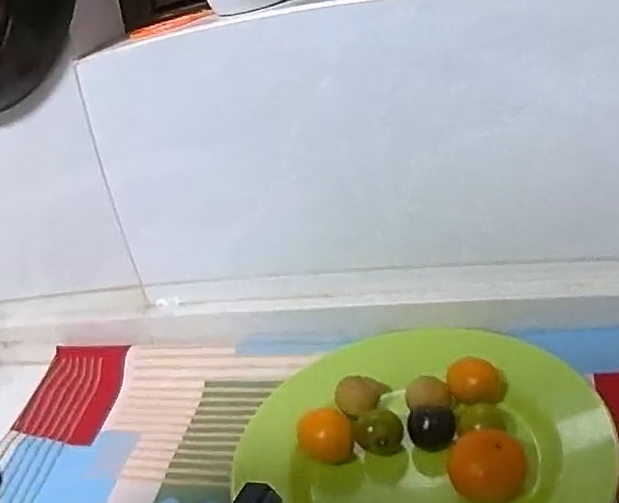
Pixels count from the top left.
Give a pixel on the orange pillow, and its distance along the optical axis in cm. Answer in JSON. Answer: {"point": null, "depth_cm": null}
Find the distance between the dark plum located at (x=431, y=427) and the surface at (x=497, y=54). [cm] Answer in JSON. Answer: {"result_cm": 21.9}
